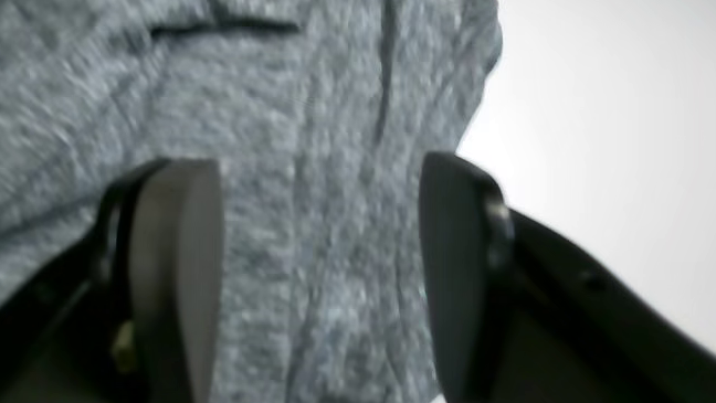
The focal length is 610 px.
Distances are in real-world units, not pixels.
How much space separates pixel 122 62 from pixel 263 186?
0.220ft

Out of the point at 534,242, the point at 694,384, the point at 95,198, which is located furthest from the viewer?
the point at 95,198

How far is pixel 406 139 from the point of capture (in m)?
0.244

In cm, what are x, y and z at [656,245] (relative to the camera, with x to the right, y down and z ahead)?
(13.3, 2.0, 28.0)

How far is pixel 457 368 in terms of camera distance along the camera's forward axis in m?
0.094

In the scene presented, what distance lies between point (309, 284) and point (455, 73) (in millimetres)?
112

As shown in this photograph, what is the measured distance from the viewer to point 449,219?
0.326 ft

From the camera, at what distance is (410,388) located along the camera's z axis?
0.699 ft

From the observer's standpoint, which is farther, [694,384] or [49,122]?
[49,122]

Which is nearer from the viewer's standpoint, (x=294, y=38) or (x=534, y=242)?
(x=534, y=242)

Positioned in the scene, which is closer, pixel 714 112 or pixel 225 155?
pixel 225 155

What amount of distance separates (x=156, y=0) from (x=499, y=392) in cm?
19.5

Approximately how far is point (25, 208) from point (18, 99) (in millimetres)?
38

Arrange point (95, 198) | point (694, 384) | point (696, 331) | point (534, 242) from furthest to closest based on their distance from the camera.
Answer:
point (696, 331)
point (95, 198)
point (534, 242)
point (694, 384)

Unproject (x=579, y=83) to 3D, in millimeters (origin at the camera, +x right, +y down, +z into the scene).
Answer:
(101, -54, 288)

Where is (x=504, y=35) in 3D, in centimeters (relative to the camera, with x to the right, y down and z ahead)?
(6.5, -7.4, 27.8)

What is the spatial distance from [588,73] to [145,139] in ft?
0.667

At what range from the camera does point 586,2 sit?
11.93 inches

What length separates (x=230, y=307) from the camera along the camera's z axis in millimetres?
200

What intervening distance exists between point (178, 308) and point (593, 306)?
2.09 inches

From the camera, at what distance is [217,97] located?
0.221m

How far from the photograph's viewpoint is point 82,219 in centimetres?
19.3

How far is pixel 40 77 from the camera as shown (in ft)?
0.655
